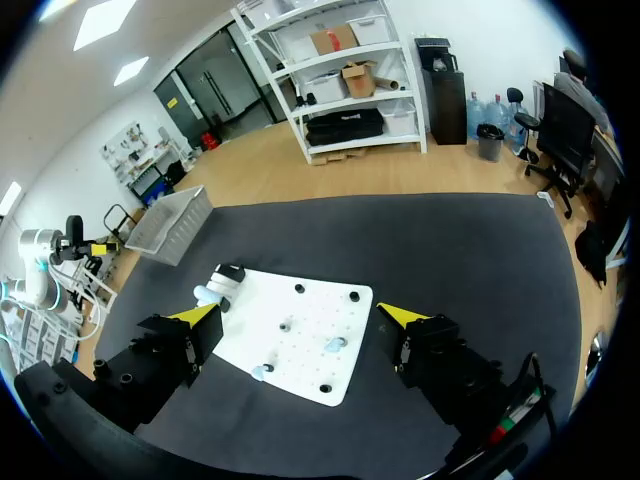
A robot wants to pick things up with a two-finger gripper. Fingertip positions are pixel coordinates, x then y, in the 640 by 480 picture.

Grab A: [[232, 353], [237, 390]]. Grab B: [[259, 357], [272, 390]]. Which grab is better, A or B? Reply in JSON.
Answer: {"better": "B", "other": "misses"}

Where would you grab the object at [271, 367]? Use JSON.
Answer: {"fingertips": [[249, 375], [284, 371]]}

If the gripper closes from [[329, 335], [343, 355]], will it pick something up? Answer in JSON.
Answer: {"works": true}

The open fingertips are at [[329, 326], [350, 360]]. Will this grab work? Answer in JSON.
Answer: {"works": true}

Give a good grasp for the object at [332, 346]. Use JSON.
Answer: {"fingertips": [[329, 333], [344, 357]]}

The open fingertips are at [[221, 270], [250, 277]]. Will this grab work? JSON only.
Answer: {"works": true}

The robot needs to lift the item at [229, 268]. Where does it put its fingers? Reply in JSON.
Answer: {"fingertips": [[218, 288], [244, 261]]}

